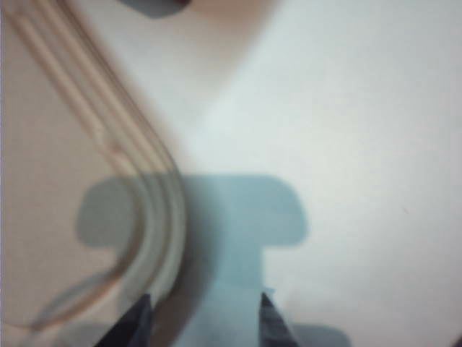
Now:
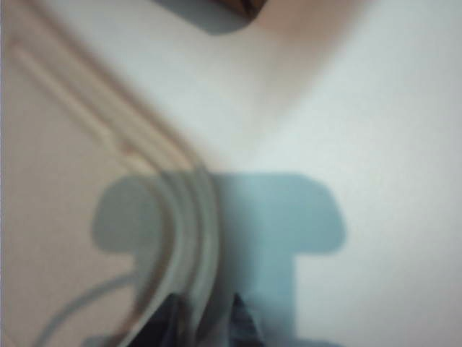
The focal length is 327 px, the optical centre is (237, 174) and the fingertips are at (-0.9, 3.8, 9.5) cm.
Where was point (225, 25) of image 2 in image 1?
[163, 10]
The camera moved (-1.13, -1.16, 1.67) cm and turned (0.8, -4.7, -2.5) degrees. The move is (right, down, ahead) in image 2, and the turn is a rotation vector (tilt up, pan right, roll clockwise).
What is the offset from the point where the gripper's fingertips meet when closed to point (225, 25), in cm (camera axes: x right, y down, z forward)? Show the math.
Match in image 1: (163, 10)
Lens distortion: small
Corrected for the turn = (163, 10) rotated by (-0.8, 4.7, 2.5) degrees = (198, 16)
Shift in x = 198 - 225 = -27 px
Pixels from centre = 198 - 237 = -39 px
Depth = (focal length * move right - pixels from centre * move ahead) / shift = (327 * (-1.13) - (-39) * 1.67) / (-27) = (-369.51 - (-65.13)) / (-27) = -304.38 / (-27) = 11.3 cm
Right of the camera = (x - centre x) * depth / focal length = (225 - 237) * 11.3 / 327 = -0.4 cm
Down from the camera = (y - centre y) * depth / focal length = (25 - 174) * 11.3 / 327 = -5.1 cm
Offset = (right, down, depth) - fingertips = (-0.4, -5.1, 11.3) - (-0.9, 3.8, 9.5) = (0.5, -8.9, 1.8) cm
Would the fingertips close on that exact spot? no
